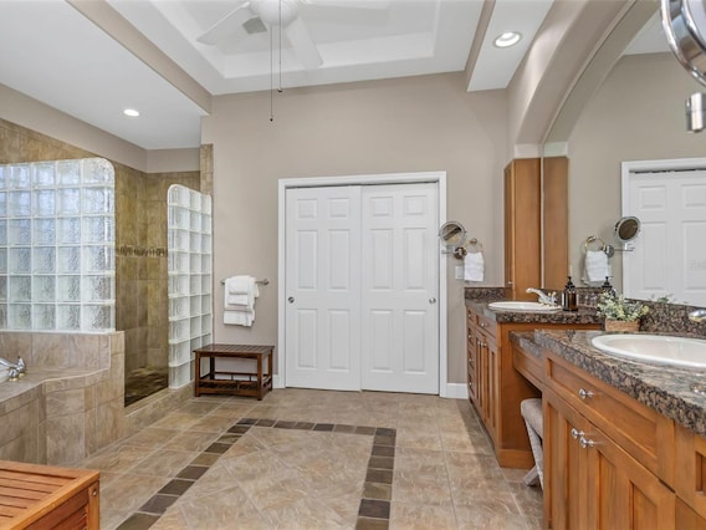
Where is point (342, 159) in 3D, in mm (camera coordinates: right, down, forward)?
(-111, -1014, 3548)

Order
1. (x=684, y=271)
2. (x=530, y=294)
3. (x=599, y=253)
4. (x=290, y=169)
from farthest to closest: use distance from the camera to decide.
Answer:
(x=290, y=169) > (x=530, y=294) > (x=599, y=253) > (x=684, y=271)

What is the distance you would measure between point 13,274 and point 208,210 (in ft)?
5.28

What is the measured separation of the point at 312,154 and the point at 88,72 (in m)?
1.92

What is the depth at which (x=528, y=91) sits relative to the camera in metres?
2.70

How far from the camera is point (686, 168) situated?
5.42ft

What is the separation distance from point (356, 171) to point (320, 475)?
2556 millimetres

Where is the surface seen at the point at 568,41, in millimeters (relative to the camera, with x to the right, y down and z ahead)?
(1195, -1244, 2107)

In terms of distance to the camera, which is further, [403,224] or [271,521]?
[403,224]

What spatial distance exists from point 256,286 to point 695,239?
3.12 meters

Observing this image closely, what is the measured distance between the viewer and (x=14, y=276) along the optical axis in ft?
8.31

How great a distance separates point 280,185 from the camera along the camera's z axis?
3.61 metres

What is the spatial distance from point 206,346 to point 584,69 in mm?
3632

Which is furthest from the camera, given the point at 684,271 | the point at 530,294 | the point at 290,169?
the point at 290,169

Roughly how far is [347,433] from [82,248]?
2.28m

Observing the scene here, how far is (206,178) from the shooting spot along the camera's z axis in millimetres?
3725

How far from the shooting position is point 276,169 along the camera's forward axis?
3.64m

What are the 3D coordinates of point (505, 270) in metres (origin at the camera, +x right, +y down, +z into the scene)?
(1.34, 0.05, 3.33)

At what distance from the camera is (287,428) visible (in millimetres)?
2689

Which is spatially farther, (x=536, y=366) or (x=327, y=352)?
(x=327, y=352)

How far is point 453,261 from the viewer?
3413 mm

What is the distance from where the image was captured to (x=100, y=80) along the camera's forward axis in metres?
2.97

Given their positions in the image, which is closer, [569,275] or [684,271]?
[684,271]
